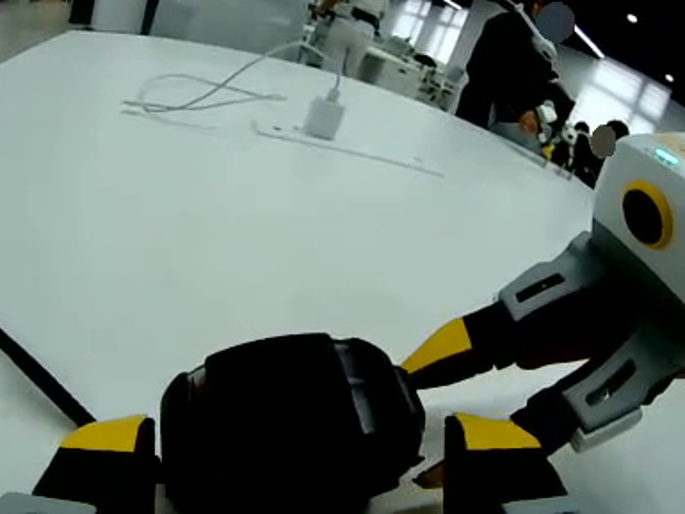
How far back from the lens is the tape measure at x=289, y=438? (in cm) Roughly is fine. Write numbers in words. eight centimetres
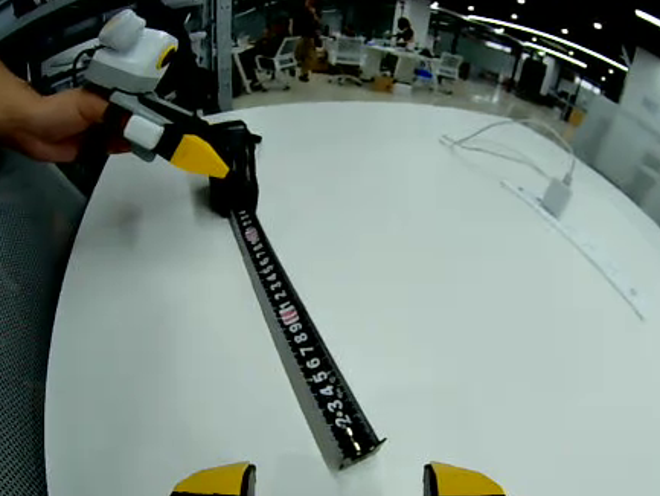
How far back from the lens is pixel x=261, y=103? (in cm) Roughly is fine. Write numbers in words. three hundred eleven centimetres
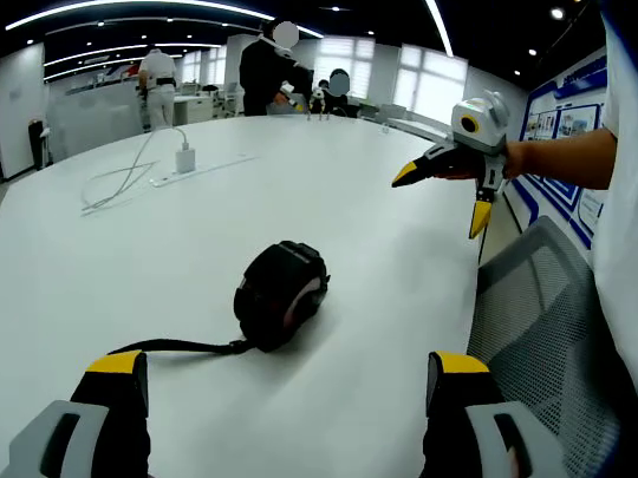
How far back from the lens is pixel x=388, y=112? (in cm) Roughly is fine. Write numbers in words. three hundred ninety-nine centimetres
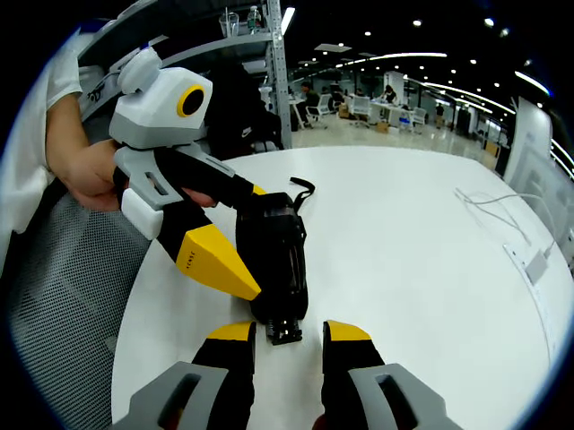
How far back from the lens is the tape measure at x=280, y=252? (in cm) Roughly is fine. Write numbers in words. twelve centimetres
